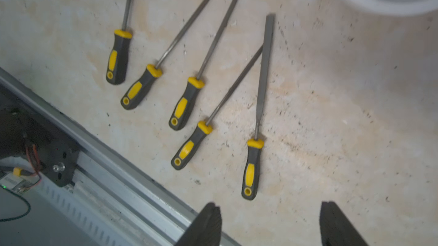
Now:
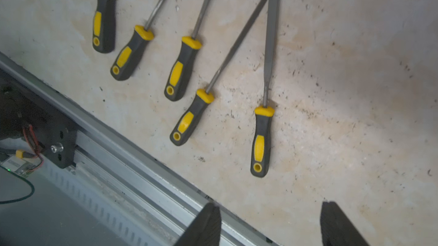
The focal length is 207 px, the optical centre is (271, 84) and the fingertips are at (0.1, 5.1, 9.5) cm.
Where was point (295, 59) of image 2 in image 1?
[282, 101]
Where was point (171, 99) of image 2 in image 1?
[174, 128]
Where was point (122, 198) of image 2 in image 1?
[119, 217]
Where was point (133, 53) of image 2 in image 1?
[143, 87]
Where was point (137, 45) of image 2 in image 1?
[147, 81]
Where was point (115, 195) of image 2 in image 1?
[112, 213]
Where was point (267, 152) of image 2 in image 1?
[256, 178]
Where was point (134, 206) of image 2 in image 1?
[129, 225]
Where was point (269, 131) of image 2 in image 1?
[259, 160]
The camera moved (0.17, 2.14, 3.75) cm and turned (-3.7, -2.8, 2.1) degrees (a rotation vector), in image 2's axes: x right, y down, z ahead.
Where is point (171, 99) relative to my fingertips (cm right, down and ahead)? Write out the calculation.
Match in image 1: (174, 128)
Lens distortion: small, but non-square pixels can throw off triangulation
Depth ≈ 19.5 cm
Right of the camera = (x − centre x) × depth ÷ focal length = (171 − 271) × 19.5 ÷ 207 = -9.4 cm
Down from the camera = (y − centre y) × depth ÷ focal length = (99 − 84) × 19.5 ÷ 207 = 1.4 cm
Offset = (right, down, depth) − fingertips = (-9.4, 1.4, 19.5) − (0.1, 5.1, 9.5) = (-9.5, -3.7, 10.0) cm
Between the fingers? no
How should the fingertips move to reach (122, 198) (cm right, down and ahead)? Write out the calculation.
Match in image 1: (119, 217)
Lens distortion: small, but non-square pixels can throw off triangulation
Depth ≈ 25.8 cm
Right of the camera ≈ -18.7 cm
Down from the camera ≈ 13.2 cm
Offset = (right, down, depth) − fingertips = (-18.7, 13.2, 25.8) − (0.1, 5.1, 9.5) = (-18.8, 8.1, 16.3) cm
Between the fingers? no
